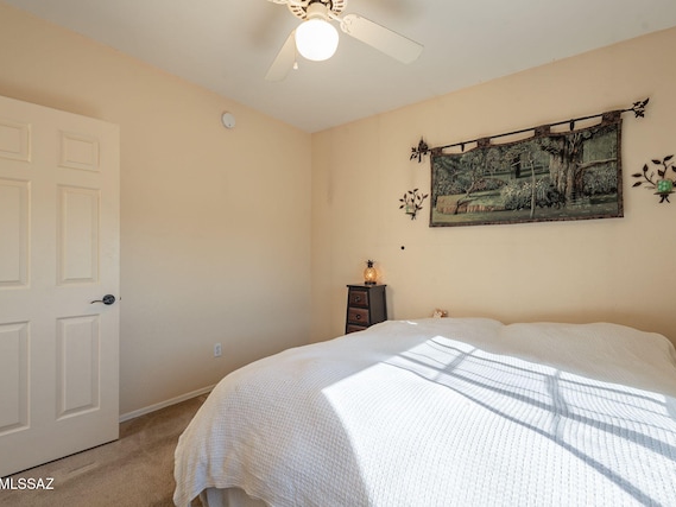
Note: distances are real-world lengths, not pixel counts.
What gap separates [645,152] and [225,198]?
3.12 metres

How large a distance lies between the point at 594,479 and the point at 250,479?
0.94 metres

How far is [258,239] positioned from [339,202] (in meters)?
0.97

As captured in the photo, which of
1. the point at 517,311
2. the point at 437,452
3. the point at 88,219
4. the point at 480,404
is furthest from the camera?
the point at 517,311

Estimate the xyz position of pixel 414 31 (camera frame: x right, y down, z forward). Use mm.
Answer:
(483, -1423, 2079)

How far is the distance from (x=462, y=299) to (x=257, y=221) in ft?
6.77

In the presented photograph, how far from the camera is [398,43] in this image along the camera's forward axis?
1644 mm

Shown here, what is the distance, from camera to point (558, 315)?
7.68ft

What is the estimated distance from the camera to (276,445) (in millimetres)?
1023

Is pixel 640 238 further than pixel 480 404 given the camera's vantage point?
Yes

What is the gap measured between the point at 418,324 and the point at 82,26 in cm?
294

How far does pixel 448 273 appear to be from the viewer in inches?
112

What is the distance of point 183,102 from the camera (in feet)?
8.68

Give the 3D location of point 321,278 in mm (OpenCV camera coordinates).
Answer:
(-198, 286, 3705)

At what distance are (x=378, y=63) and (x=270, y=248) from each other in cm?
195

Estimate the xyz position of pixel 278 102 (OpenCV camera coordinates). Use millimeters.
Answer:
(-565, -1423, 3027)

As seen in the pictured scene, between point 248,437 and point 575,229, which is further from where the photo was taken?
point 575,229

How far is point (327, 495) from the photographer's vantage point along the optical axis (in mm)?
864

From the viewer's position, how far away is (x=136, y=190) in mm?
2387

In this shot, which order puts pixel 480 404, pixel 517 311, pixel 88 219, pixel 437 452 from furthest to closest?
pixel 517 311, pixel 88 219, pixel 480 404, pixel 437 452

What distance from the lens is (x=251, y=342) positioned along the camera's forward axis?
317 centimetres

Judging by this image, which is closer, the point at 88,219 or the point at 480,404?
the point at 480,404

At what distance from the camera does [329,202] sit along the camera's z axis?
12.0ft
